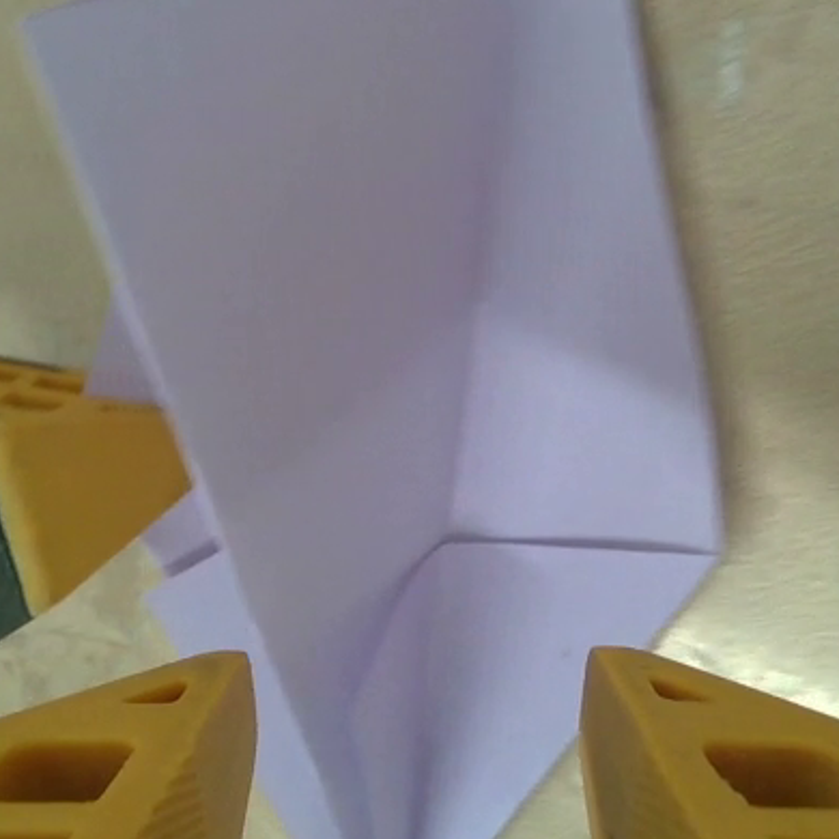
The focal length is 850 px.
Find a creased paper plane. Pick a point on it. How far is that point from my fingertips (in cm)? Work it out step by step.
Where the fingertips would meet: pixel (420, 687), depth ≈ 9.4 cm
Creased paper plane: pixel (379, 302), depth ≈ 13.2 cm
Ahead = object depth - fingertip depth = 13.2 - 9.4 = 3.8 cm
Right of the fingertips ≈ -0.6 cm
Down from the fingertips ≈ -4.6 cm
Distance = sqrt(ahead^2 + right^2 + down^2) = sqrt(3.8^2 + (-0.6)^2 + (-4.6)^2) = 6.0 cm
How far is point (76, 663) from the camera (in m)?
0.262
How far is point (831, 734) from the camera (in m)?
0.071
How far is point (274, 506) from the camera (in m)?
0.128
